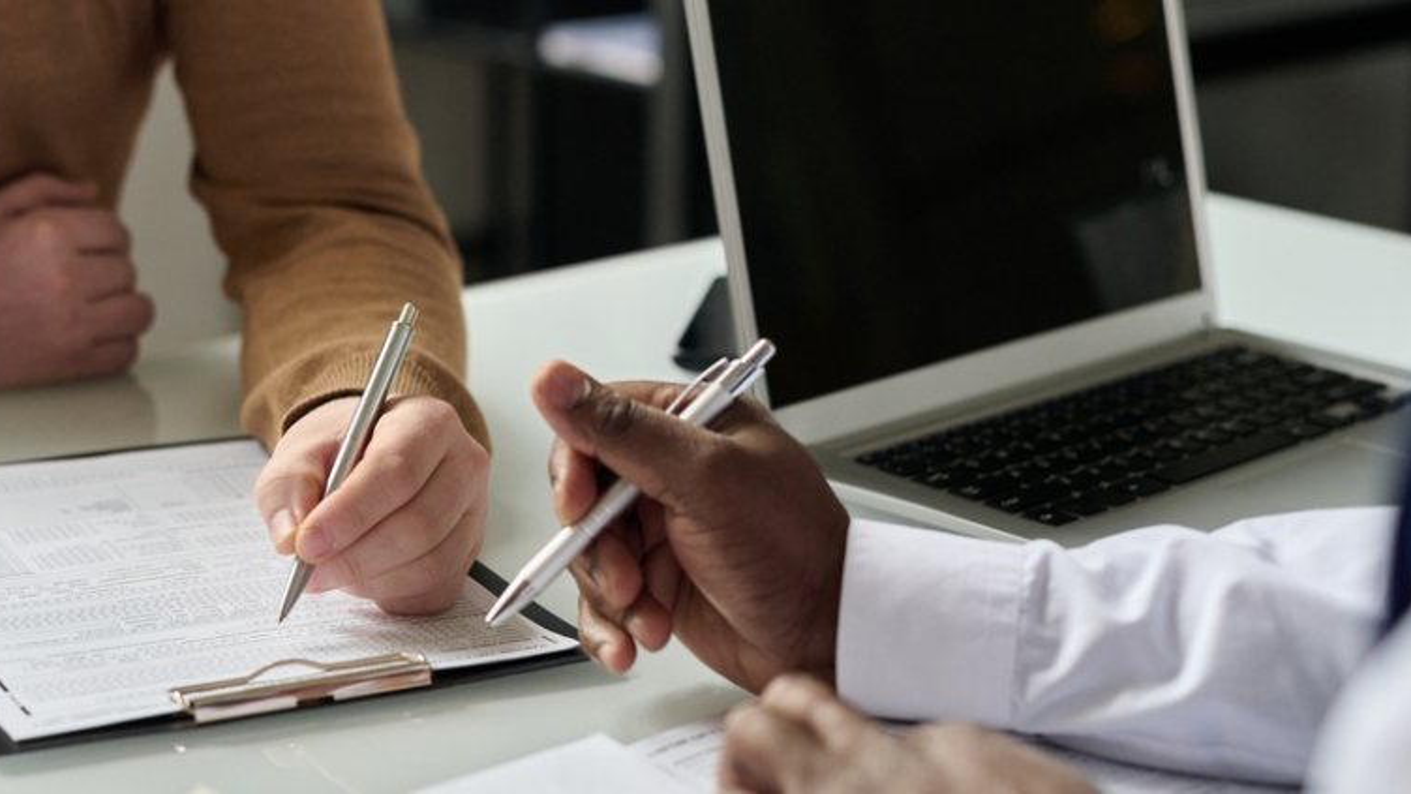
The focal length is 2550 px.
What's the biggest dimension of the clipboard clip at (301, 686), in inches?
Approximately 3.5 in.

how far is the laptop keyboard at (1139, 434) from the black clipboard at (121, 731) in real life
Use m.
Approximately 0.558 m.

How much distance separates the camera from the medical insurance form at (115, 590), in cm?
Approximately 96.1 cm.

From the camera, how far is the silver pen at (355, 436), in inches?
Approximately 38.3 in.

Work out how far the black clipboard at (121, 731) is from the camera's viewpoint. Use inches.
Approximately 33.7 in.

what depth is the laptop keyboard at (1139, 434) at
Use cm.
Approximately 117.8 cm.

